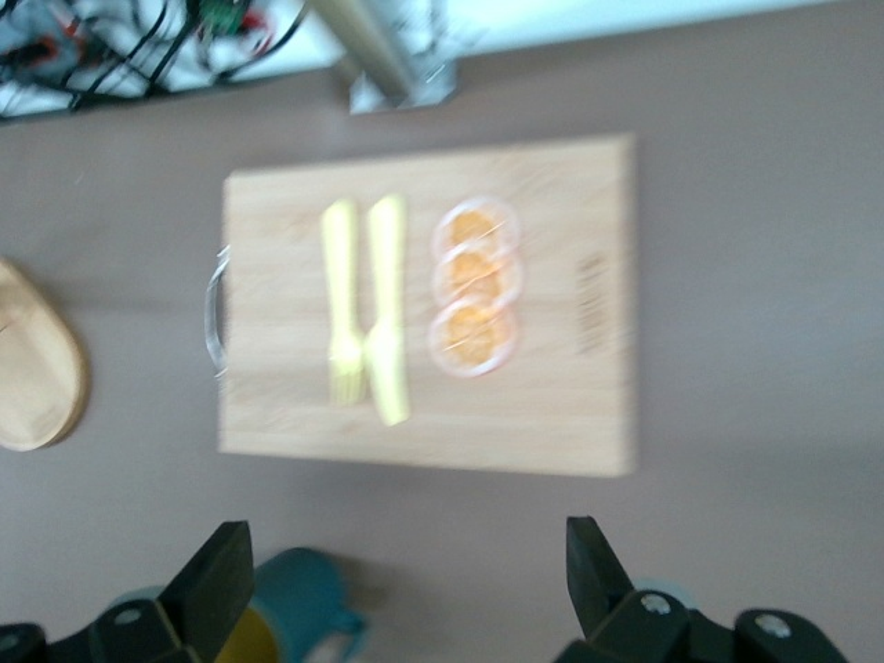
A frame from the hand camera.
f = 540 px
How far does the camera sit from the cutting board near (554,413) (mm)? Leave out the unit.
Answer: 380
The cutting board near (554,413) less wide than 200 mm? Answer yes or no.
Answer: no
